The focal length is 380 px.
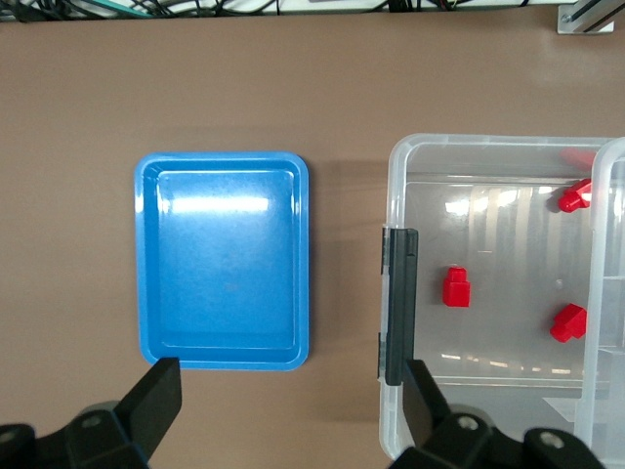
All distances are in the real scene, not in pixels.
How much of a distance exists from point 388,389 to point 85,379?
50.5 cm

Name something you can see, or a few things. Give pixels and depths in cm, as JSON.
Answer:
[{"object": "empty blue tray", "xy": [146, 255], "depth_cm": 58.2}]

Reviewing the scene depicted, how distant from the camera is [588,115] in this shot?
566mm

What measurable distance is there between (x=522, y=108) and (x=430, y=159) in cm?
21.3

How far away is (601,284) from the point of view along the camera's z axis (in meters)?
0.404

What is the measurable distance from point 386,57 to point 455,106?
12.9cm

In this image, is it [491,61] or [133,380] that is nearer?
[491,61]

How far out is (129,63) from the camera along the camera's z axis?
1.921ft

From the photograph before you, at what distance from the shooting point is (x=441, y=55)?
569 millimetres

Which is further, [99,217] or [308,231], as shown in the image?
[99,217]

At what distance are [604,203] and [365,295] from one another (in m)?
0.328

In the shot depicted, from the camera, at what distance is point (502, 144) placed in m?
0.391

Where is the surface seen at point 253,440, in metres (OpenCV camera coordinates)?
(-0.102, 0.331, 0.617)

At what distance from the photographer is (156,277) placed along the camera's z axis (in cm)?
59.9

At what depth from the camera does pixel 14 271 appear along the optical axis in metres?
0.613

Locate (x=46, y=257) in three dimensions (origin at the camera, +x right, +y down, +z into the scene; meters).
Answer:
(-0.438, 0.031, 0.610)

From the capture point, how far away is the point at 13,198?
0.605 meters

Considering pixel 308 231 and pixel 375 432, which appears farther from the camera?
pixel 375 432
